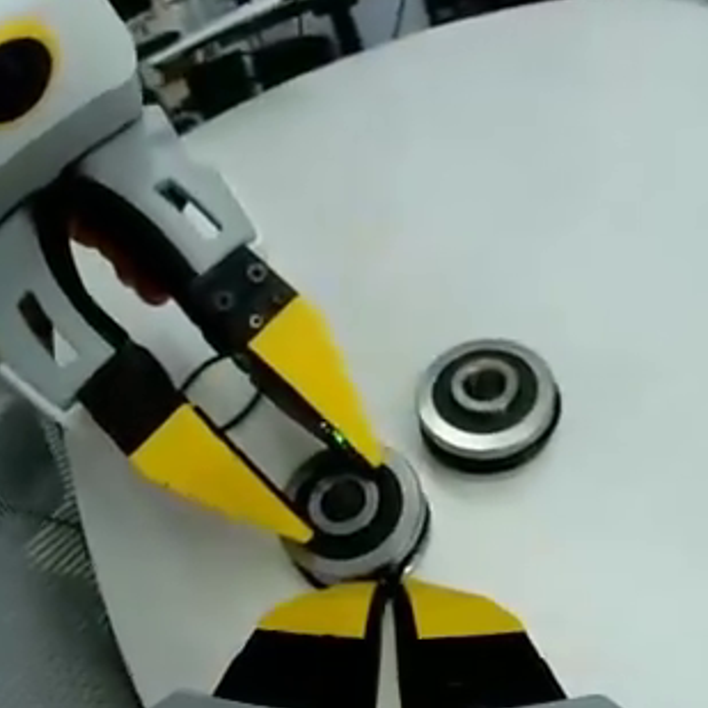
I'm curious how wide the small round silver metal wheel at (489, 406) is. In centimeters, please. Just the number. 4.1
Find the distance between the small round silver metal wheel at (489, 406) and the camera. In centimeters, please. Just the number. 13.2
